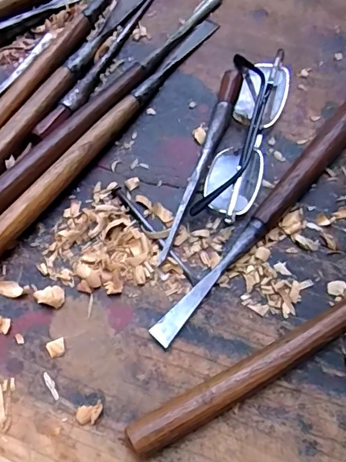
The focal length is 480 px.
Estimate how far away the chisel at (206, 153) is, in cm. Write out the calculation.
Edges: (231, 69), (161, 265)
Actual size ~ 13.4 cm
Size in pixels = sqrt((231 - 161)**2 + (265 - 69)**2) = 208 px
Distance from the camera = focal length * actual size / size in pixels = 480 * 13.4 / 208 = 30.9 cm
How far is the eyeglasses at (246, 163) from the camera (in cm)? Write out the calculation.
Edges: (280, 48), (229, 223)
Actual size ~ 11.7 cm
Size in pixels = sqrt((280 - 229)**2 + (223 - 48)**2) = 182 px
Distance from the camera = focal length * actual size / size in pixels = 480 * 11.7 / 182 = 30.9 cm
